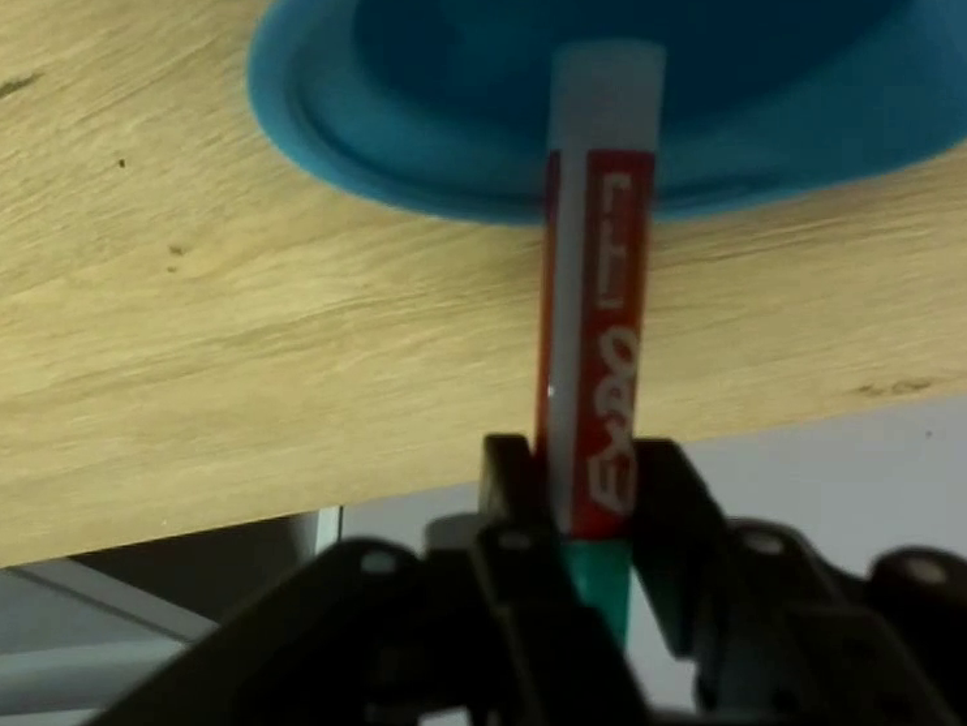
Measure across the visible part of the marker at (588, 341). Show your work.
Actual span ≈ 1.5 cm
Endpoints: (543, 339), (639, 344)
Apparent span = sqrt((639 - 543)^2 + (344 - 339)^2) = 96 px
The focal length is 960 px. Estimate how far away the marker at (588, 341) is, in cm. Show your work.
Distance from the camera = focal length * actual span / apparent span = 960 * 1.5 / 96 = 15.0 cm
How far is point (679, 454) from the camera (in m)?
0.157
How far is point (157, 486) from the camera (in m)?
0.433
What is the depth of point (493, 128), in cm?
19.1
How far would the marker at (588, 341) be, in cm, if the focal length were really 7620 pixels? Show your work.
Distance from the camera = focal length * actual span / apparent span = 7620 * 1.5 / 96 = 119.1 cm
